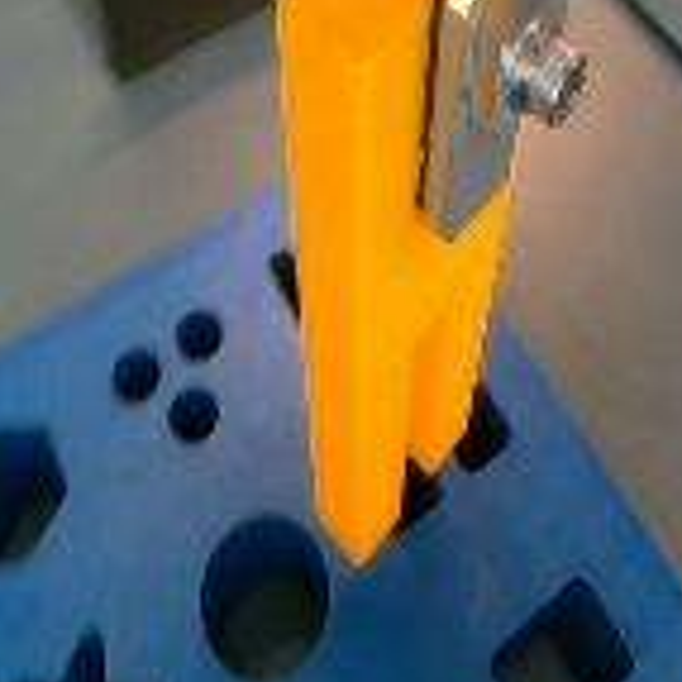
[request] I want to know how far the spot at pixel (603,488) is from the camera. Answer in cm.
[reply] 26.8 cm
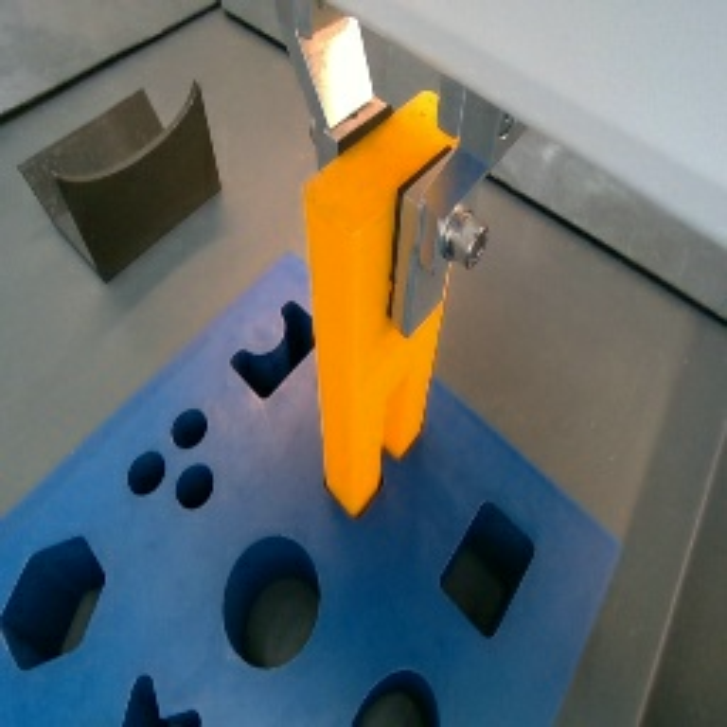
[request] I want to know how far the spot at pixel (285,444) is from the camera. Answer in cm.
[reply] 23.0 cm
